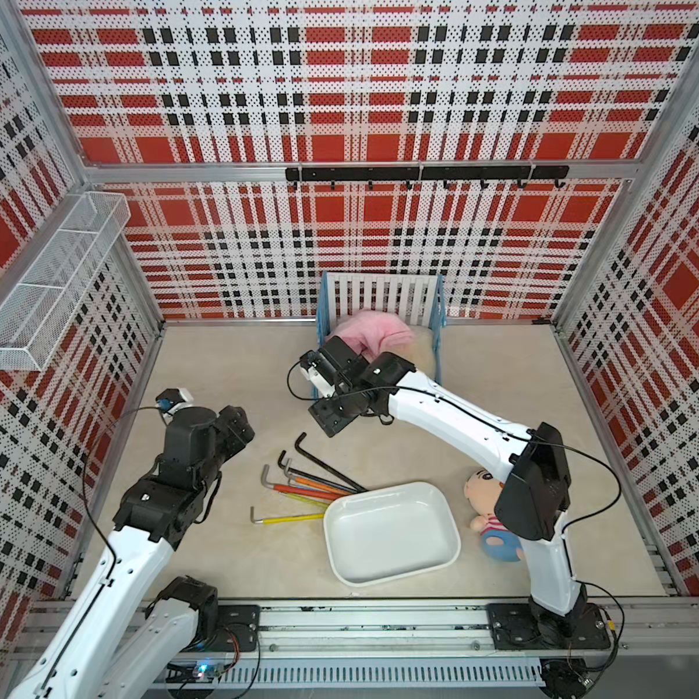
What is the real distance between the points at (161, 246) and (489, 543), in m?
1.009
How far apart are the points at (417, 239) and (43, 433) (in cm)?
93.0
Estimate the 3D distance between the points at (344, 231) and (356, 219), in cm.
4.6
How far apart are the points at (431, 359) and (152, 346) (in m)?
0.797
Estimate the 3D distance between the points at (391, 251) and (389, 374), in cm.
60.7
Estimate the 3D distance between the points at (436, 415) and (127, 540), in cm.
39.5
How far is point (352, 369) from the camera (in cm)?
65.4
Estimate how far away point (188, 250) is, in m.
1.101
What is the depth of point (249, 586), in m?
0.803
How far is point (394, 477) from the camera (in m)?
0.937
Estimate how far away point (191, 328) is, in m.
1.251
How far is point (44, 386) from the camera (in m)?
0.820
